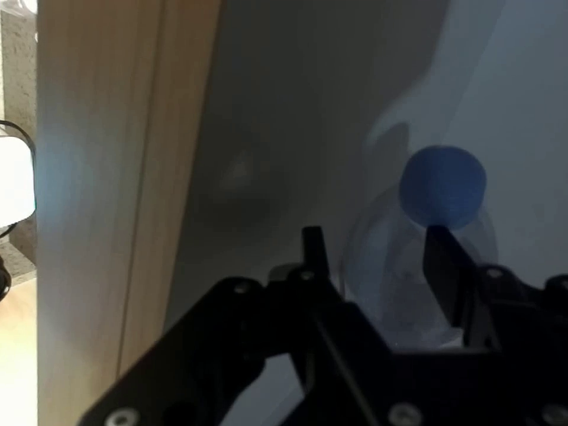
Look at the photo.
Is point 5,314 more distant from the camera than 900 millimeters?
A: Yes B: No
B
Is point 156,298 more distant from the camera than 300 millimeters?
A: Yes B: No
B
Is point 18,62 more distant from the camera than 290 millimeters?
A: Yes B: No
A
Is point 439,101 more distant from the camera than 410 millimeters?
A: No B: Yes
A
Is point 194,116 more distant from the camera than 70 millimeters?
A: No B: Yes
B
Is point 89,193 more distant from the camera than 80 millimeters?
A: Yes B: No
A
